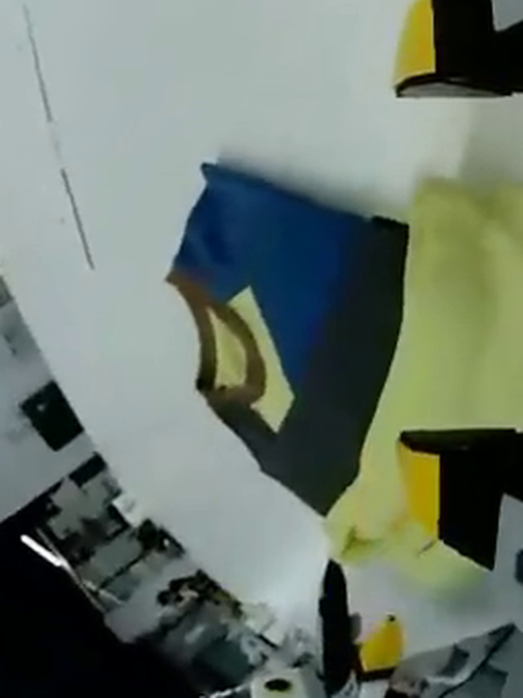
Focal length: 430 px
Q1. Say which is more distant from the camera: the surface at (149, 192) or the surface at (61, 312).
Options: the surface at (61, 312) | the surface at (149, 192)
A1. the surface at (61, 312)

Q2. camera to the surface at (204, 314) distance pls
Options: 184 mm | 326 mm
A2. 326 mm

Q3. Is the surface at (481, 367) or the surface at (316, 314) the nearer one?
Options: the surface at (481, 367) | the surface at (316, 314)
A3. the surface at (481, 367)

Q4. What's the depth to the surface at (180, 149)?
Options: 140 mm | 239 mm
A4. 239 mm

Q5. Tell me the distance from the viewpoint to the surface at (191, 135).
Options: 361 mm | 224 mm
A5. 224 mm

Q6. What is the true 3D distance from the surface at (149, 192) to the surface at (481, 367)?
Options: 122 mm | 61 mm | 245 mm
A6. 245 mm

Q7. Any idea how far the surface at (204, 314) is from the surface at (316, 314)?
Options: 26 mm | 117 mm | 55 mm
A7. 117 mm

